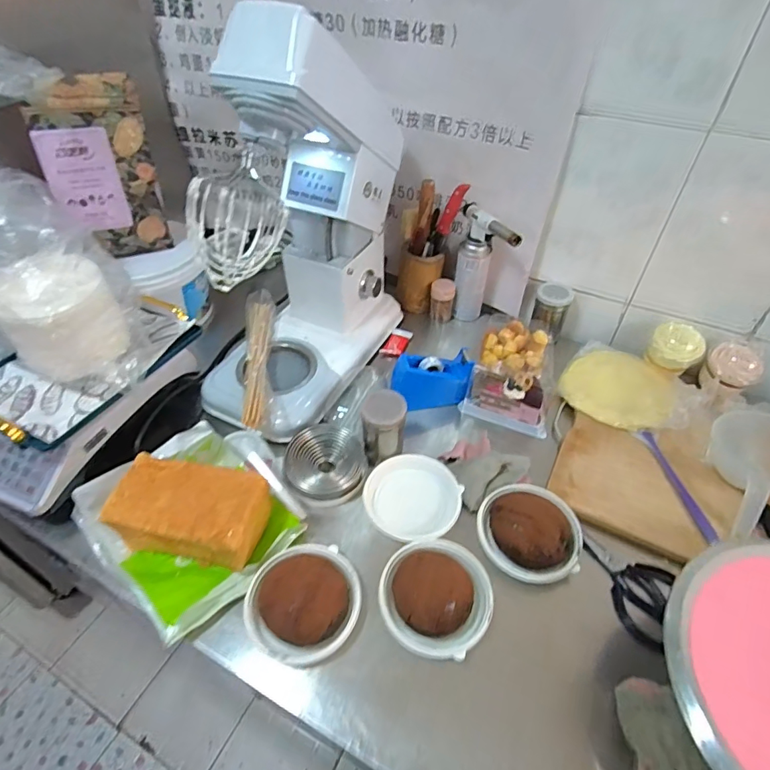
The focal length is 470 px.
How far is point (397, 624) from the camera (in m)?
0.546
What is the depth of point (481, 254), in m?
0.896
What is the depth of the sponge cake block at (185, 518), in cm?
63.1
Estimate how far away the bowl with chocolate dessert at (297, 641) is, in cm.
57.7
